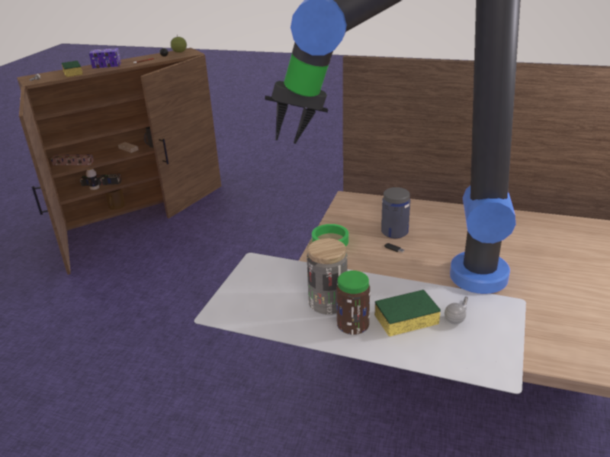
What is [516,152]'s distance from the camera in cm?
156.5

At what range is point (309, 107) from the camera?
1131mm

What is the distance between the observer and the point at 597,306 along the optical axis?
46.74 inches

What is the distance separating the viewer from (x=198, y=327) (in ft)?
7.219

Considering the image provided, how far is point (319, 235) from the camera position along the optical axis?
57.65 inches

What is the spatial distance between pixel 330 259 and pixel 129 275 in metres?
1.629

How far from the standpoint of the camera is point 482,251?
1.208m

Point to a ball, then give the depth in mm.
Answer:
(455, 313), 1129 mm

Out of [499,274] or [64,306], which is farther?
[64,306]

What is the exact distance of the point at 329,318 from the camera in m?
1.184

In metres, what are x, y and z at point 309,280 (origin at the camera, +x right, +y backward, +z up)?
(0.010, -1.169, -0.106)

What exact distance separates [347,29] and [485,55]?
248 millimetres

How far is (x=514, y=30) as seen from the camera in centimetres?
98.6

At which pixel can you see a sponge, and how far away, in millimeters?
(406, 312), 1132 millimeters

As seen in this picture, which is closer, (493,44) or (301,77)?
(493,44)

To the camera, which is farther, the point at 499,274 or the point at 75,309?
the point at 75,309

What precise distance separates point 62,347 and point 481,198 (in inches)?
65.86

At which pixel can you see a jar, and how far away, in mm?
(353, 302), 1090 mm

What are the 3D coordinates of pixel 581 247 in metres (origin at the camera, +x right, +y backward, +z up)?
(0.664, -1.378, -0.045)

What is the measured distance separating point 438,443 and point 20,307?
1.721m
